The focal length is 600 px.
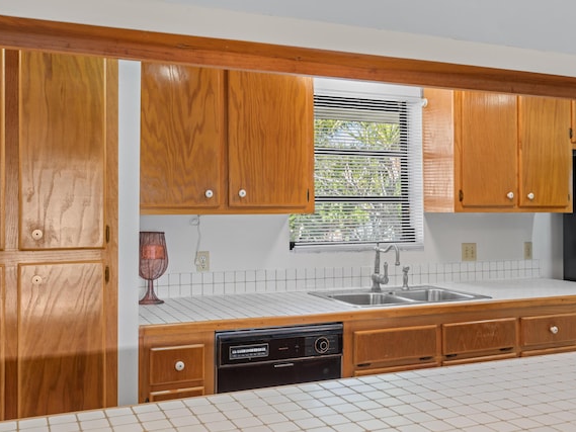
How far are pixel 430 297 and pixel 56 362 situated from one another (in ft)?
6.83

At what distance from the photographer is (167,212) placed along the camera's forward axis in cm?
276

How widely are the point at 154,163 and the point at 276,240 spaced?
3.01 ft

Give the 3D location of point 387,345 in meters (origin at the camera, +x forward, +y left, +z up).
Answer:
(2.83, -0.47, -0.61)

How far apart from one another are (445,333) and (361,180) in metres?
1.10

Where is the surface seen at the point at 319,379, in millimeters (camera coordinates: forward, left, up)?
(2669, -140, -735)

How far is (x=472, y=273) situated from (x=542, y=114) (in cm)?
107

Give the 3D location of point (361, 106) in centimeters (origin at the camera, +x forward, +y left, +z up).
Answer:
(360, -45, 66)

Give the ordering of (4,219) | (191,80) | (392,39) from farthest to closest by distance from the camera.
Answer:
(191,80)
(4,219)
(392,39)

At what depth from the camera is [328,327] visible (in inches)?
106

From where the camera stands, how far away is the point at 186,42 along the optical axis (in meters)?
0.76

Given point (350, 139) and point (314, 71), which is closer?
point (314, 71)

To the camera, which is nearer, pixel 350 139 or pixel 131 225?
pixel 131 225

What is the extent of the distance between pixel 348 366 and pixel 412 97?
1775 millimetres

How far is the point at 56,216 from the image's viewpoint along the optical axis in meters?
2.35

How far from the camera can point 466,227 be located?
12.6ft

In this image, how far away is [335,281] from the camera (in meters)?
3.48

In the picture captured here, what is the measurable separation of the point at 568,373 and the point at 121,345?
1642 mm

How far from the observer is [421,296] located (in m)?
3.48

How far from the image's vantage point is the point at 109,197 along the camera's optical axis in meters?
2.42

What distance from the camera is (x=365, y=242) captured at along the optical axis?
3.63 meters

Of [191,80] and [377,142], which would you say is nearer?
[191,80]

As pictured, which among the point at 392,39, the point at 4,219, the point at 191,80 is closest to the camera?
the point at 392,39
